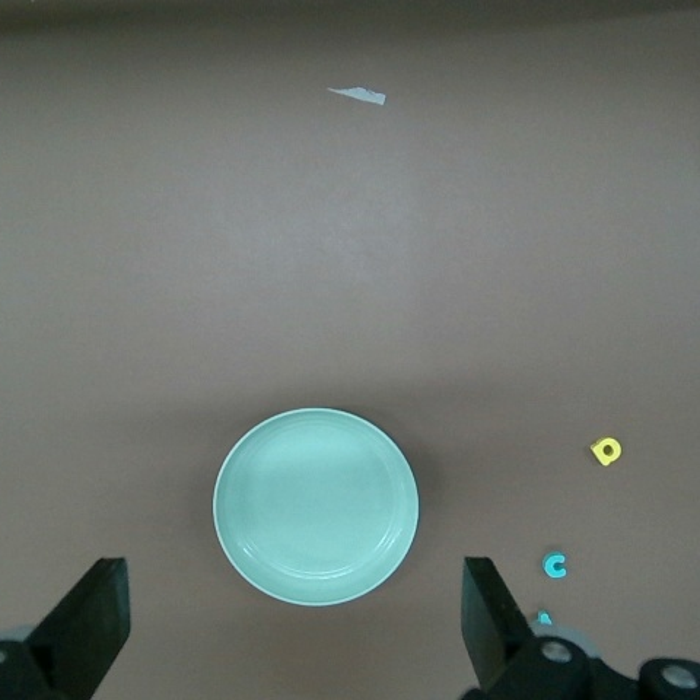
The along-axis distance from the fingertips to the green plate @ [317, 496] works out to 39.1 cm.
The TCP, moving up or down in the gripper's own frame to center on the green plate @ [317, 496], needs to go 11.2 cm down.
